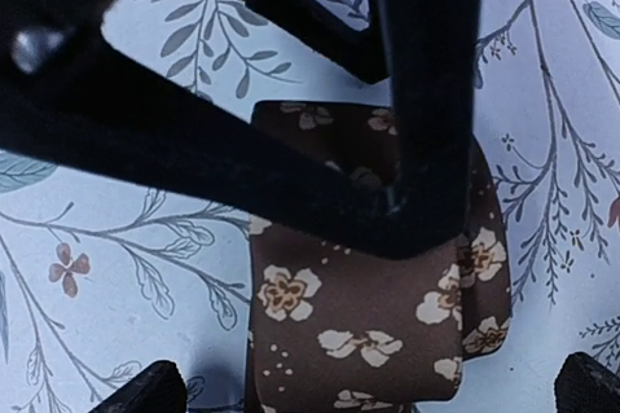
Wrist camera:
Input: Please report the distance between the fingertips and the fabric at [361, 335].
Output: Roughly 3.1 centimetres.
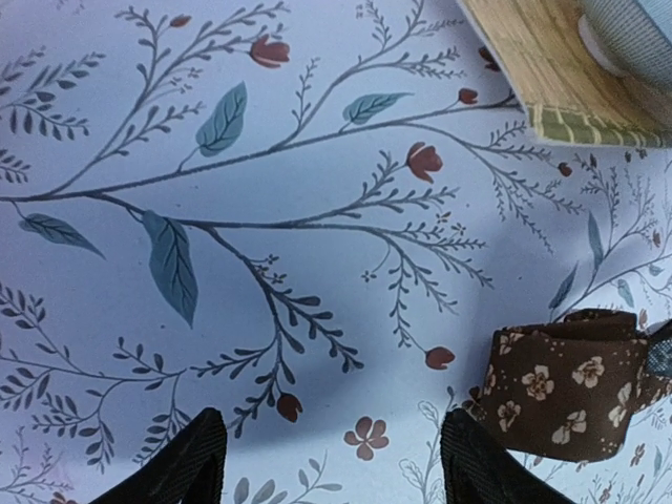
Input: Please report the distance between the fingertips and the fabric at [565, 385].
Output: Roughly 7.1 centimetres.
